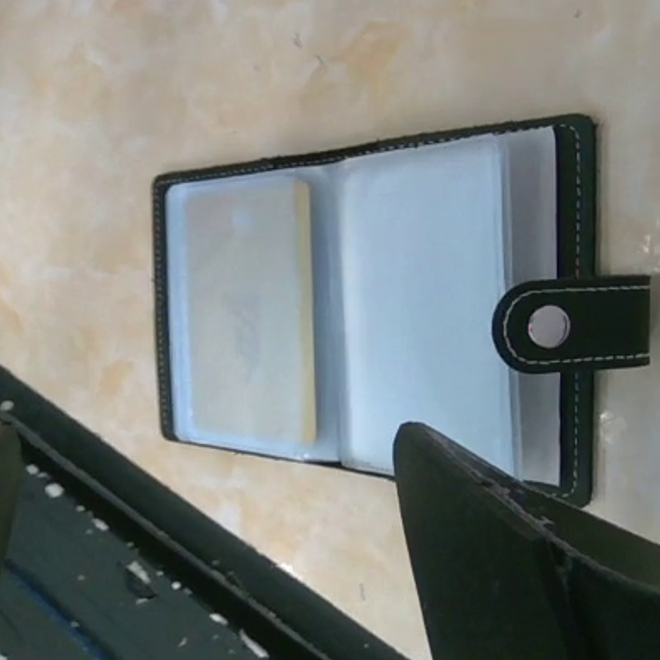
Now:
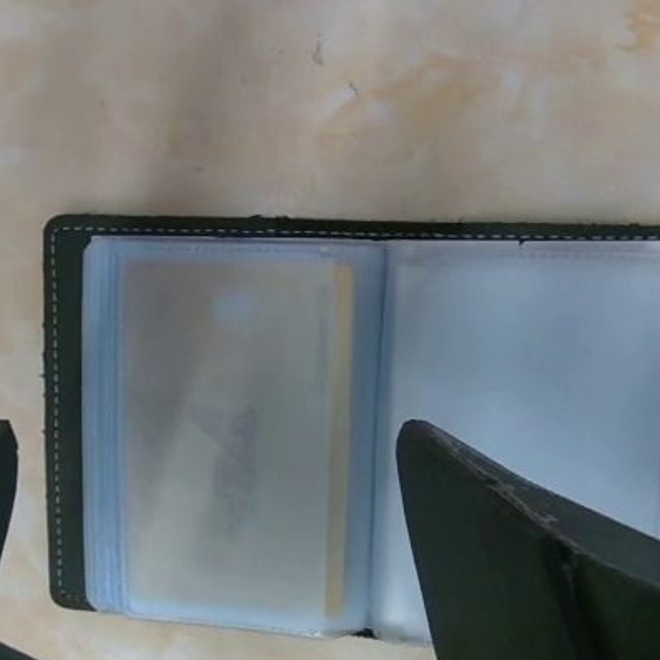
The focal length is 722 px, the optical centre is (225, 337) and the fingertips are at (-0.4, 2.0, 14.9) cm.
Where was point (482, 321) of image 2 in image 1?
[392, 213]
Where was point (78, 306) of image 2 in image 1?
[166, 232]
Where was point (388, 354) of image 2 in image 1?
[336, 245]
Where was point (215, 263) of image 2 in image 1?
[231, 193]
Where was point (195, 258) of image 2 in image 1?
[221, 192]
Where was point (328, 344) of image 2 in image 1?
[296, 241]
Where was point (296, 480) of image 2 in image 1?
[281, 341]
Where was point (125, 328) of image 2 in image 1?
[186, 243]
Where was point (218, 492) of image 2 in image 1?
[239, 353]
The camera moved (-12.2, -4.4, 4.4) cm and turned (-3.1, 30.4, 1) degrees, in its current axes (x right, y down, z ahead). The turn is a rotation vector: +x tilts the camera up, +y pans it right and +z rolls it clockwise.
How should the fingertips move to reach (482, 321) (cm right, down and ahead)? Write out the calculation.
In image 1: (392, 213)
Lens distortion: small
Without the rotation = (392, 213) rotated by (3.1, -30.4, -1) degrees = (-4, 169)
Disparity in x = -4 - 482 = -486 px
Pixels from centre = -4 - 225 = -229 px
Depth = (focal length * move right - pixels from centre * move ahead) / disparity = (722 * (-12.2) - (-229) * 4.4) / (-486) = (-8808.4 - (-1007.6)) / (-486) = -7800.8 / (-486) = 16.1 cm
Right of the camera = (x - centre x) * depth / focal length = (482 - 225) * 16.1 / 722 = 5.7 cm
Down from the camera = (y - centre y) * depth / focal length = (321 - 337) * 16.1 / 722 = -0.4 cm
Offset = (right, down, depth) - fingertips = (5.7, -0.4, 16.1) - (-0.4, 2.0, 14.9) = (6.1, -2.4, 1.2) cm
Between the fingers? no
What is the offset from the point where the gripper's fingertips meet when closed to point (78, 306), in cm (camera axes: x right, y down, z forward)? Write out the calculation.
In image 1: (166, 232)
Lens distortion: small
Without the rotation = (166, 232) rotated by (3.1, -30.4, -1) degrees = (-288, 168)
Disparity in x = -288 - 78 = -366 px
Pixels from centre = -288 - 225 = -513 px
Depth = (focal length * move right - pixels from centre * move ahead) / disparity = (722 * (-12.2) - (-513) * 4.4) / (-366) = (-8808.4 - (-2257.2)) / (-366) = -6551.2 / (-366) = 17.9 cm
Right of the camera = (x - centre x) * depth / focal length = (78 - 225) * 17.9 / 722 = -3.6 cm
Down from the camera = (y - centre y) * depth / focal length = (306 - 337) * 17.9 / 722 = -0.8 cm
Offset = (right, down, depth) - fingertips = (-3.6, -0.8, 17.9) - (-0.4, 2.0, 14.9) = (-3.2, -2.8, 3.0) cm
Between the fingers? no
